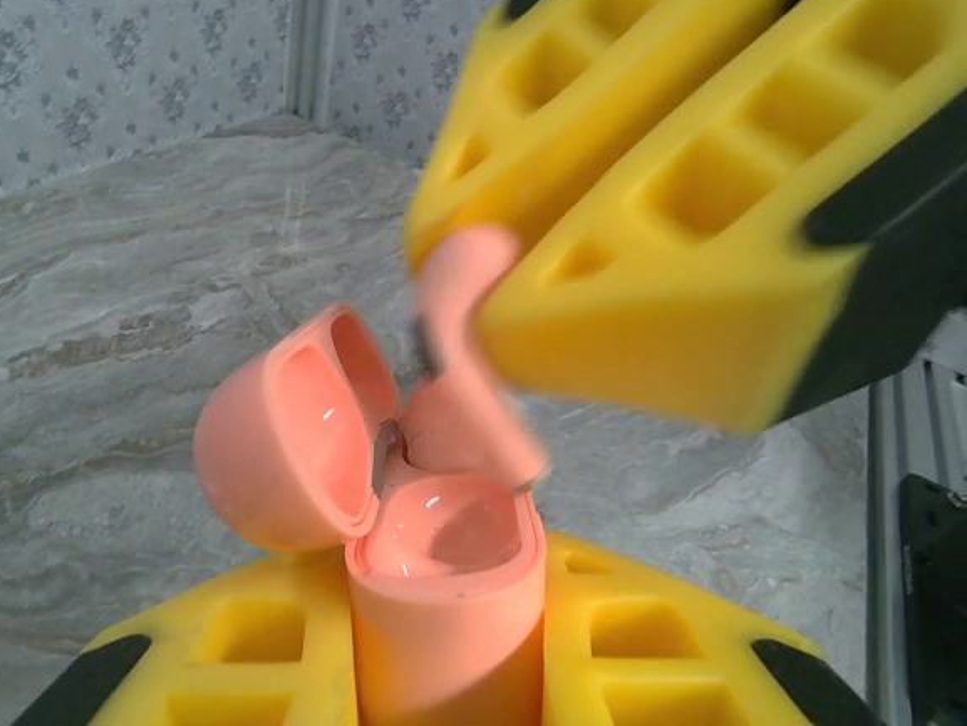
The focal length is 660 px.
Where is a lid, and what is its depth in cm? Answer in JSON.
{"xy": [287, 431], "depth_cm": 6.0}
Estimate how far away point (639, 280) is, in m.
0.066
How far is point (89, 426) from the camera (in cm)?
38.2
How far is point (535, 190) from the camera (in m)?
0.083
